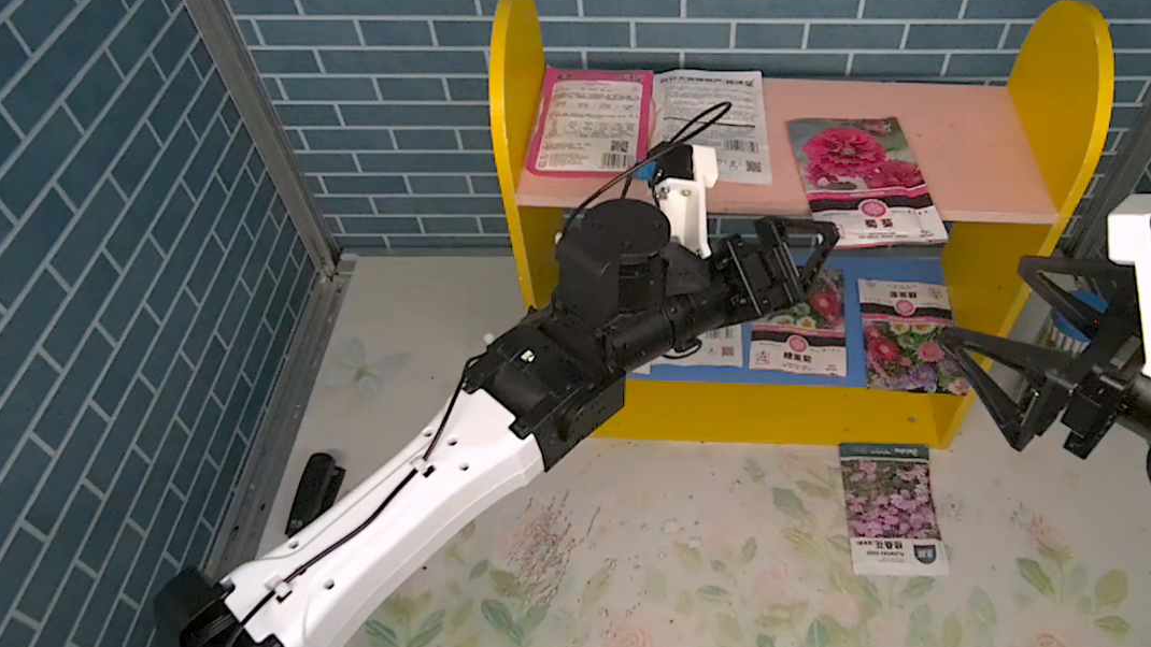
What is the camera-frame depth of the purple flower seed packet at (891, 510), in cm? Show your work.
Opposite edges: (846, 515), (936, 505)
True span: about 11.0 cm
Span in the image = sqrt((936 - 846)^2 + (515 - 505)^2) = 91 px
Focal length: about 790 px
Distance from the camera = focal length * true span / span in the image = 790 * 11.0 / 91 = 95.5 cm
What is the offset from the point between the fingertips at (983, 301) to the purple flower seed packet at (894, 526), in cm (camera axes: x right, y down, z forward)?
6.2, 25.5, 43.2
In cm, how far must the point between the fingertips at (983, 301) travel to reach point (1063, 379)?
10.6
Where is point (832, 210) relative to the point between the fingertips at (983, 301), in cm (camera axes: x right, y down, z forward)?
-5.9, -8.6, 19.3
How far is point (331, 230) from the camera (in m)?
1.24
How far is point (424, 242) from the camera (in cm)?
125.6
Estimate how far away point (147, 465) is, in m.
0.85
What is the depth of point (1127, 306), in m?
0.49
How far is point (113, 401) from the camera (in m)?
0.80
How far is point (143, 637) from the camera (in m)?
0.85
